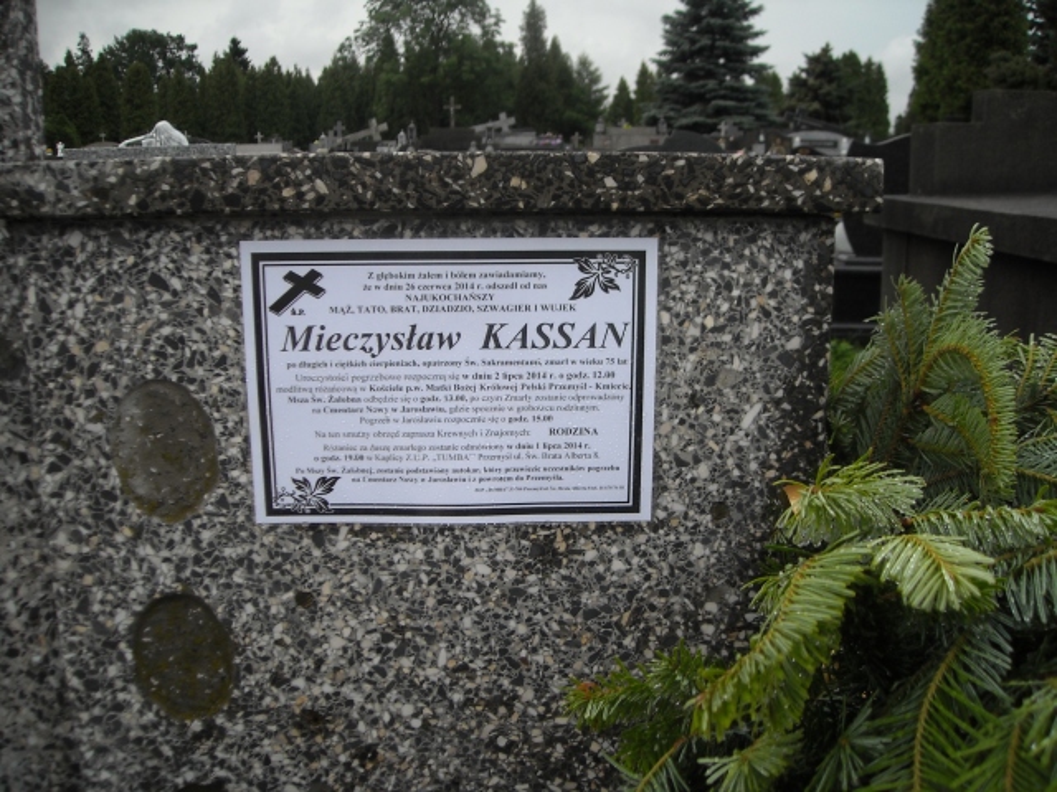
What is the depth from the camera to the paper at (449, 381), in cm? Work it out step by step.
Edge pixels: (246, 381), (654, 381)
Real size parallel to the image plane ≈ 29.8 cm
Size in pixels = 654 − 246 = 408 px
Focal length ≈ 1070 px
Distance from the camera = focal length × real size / size in pixels = 1070 × 29.8 / 408 = 78.2 cm
